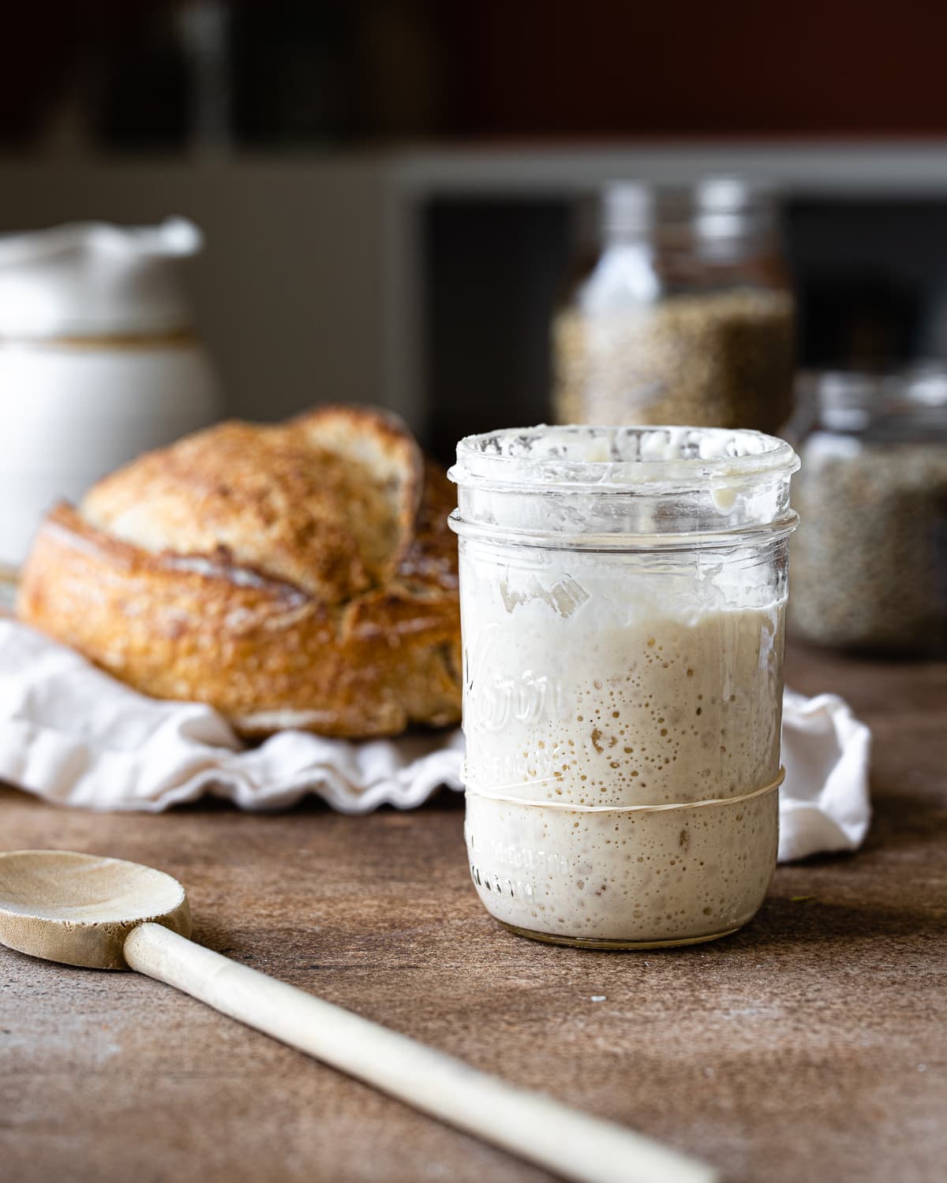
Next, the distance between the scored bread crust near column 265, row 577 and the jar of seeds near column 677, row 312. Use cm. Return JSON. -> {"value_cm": 26.6}
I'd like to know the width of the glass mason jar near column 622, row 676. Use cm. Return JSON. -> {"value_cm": 8.0}
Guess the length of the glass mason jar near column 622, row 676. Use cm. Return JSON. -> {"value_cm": 13.1}
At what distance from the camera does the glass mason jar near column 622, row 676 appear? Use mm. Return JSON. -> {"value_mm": 605}
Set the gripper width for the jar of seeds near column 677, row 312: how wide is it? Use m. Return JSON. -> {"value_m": 0.104}
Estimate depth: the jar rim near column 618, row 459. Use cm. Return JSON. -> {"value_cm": 66.4}
